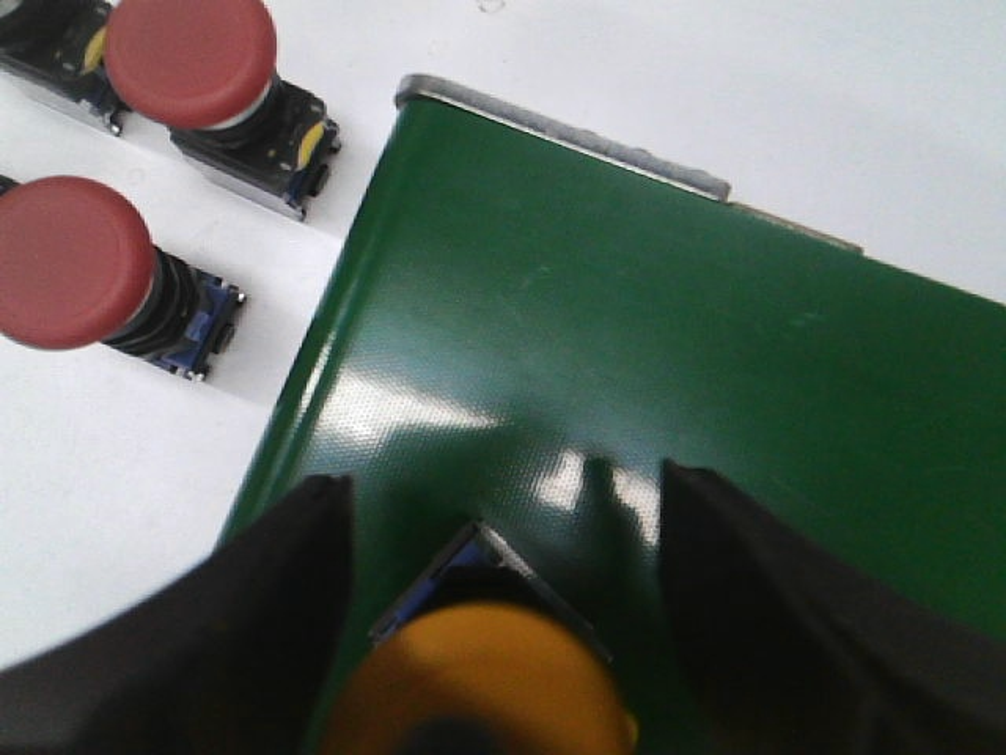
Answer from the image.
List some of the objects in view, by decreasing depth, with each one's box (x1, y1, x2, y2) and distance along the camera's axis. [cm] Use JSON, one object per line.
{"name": "red button switch", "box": [105, 0, 277, 129], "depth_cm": 17.3}
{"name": "green plastic tray", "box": [226, 77, 1006, 753], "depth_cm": 17.0}
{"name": "red button switch", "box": [0, 176, 156, 349], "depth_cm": 16.5}

